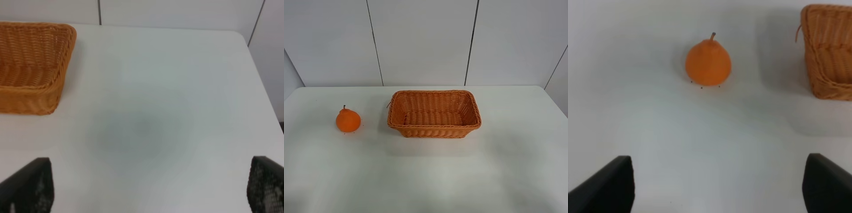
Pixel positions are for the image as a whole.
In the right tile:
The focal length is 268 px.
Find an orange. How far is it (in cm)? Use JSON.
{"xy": [708, 63], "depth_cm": 45.0}
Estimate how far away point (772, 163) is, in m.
0.448
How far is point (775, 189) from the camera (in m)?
0.431
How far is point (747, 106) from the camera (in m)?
0.492
